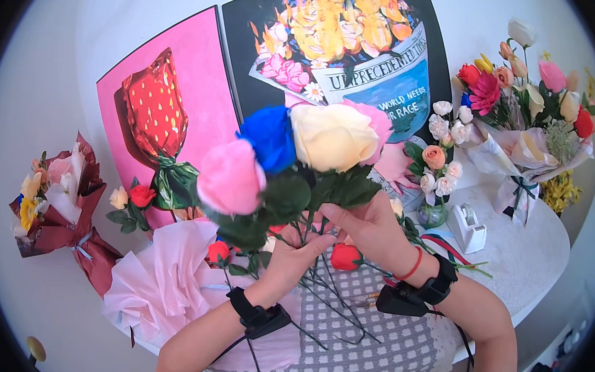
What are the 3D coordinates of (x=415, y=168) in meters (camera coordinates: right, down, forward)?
(0.228, -0.034, 0.364)

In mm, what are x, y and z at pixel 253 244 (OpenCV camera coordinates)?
(-44, 59, 205)

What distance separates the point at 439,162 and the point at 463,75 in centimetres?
20.7

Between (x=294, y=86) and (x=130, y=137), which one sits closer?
(x=294, y=86)

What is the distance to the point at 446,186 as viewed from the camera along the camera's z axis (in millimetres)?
331

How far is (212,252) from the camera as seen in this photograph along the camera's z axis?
1.359ft

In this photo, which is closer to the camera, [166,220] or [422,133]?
[422,133]

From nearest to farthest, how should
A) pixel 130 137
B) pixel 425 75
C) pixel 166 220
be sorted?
pixel 425 75, pixel 130 137, pixel 166 220

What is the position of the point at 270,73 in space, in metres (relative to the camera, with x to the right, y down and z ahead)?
(-0.054, -0.221, 0.372)

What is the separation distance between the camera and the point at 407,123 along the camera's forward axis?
382 millimetres

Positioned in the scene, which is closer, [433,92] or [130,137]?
[433,92]

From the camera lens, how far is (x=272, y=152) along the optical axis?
149 mm

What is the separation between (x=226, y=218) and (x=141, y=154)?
0.450 m

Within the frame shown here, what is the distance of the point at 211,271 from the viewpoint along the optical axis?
0.402m

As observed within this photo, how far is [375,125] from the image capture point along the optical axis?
0.529 feet

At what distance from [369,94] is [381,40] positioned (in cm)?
12.0

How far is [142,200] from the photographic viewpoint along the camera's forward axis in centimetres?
44.2

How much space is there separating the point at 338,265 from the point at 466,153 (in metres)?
0.355

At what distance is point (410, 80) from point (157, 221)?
74.2cm

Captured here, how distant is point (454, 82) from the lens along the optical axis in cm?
34.7

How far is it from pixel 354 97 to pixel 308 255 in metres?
0.306

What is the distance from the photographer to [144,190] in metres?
0.443

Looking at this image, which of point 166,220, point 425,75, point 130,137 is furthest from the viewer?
point 166,220
